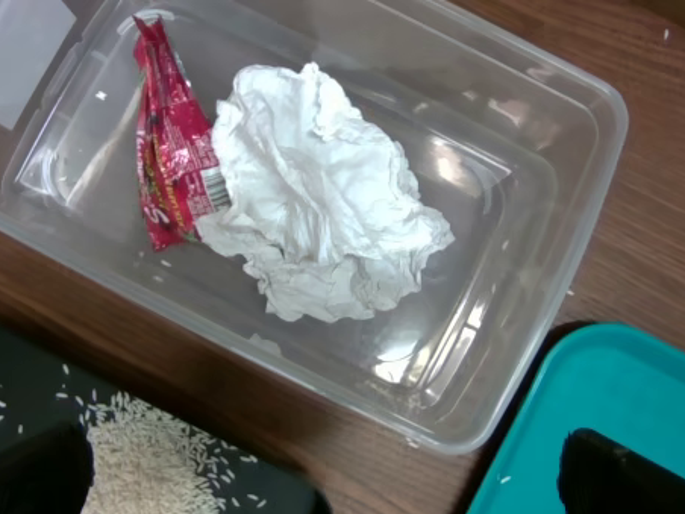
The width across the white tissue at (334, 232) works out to 11cm.
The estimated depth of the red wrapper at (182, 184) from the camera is 30cm.
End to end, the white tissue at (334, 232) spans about 16cm.
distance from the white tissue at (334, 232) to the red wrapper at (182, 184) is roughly 10cm
